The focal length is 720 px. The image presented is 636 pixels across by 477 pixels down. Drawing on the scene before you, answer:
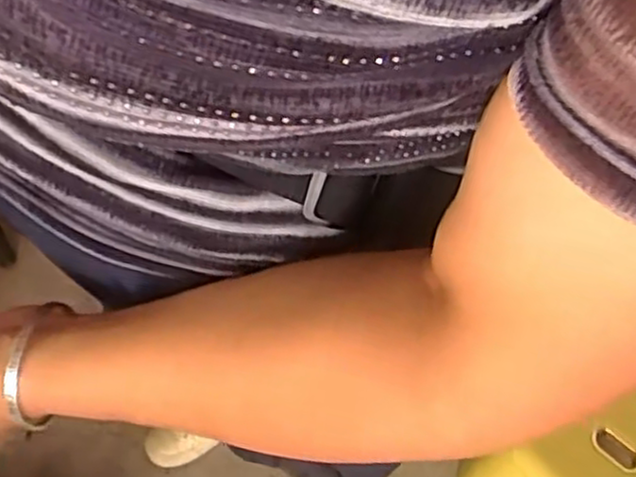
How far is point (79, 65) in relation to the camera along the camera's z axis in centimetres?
15.1

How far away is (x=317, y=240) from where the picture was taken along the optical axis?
12.39 inches

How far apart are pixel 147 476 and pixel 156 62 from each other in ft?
3.72

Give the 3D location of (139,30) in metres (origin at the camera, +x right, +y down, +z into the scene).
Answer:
(-0.034, -0.040, 0.142)

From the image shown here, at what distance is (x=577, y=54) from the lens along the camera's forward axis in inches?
5.80

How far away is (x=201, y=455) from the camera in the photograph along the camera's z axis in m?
1.17

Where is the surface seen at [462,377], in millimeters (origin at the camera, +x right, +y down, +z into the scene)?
(45, 43, 221)

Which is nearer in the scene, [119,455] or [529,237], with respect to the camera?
[529,237]

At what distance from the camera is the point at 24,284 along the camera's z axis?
1.36m

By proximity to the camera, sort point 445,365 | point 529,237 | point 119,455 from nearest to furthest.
point 529,237
point 445,365
point 119,455

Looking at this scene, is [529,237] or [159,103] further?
[529,237]

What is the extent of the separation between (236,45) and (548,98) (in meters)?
0.07

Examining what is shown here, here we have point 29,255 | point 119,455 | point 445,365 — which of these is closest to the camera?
point 445,365

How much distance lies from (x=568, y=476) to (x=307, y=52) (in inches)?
37.91

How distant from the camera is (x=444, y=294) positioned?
0.794 feet

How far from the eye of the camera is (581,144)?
15.2 centimetres

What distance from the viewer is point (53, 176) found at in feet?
1.00

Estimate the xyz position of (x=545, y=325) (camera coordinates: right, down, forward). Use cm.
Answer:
(6.4, 2.4, 19.9)

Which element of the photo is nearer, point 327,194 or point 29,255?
point 327,194

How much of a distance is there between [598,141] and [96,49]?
10.4cm

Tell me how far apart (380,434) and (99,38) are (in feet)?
0.52

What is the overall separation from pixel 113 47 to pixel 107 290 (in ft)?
0.83

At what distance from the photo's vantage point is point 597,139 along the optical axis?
148 millimetres
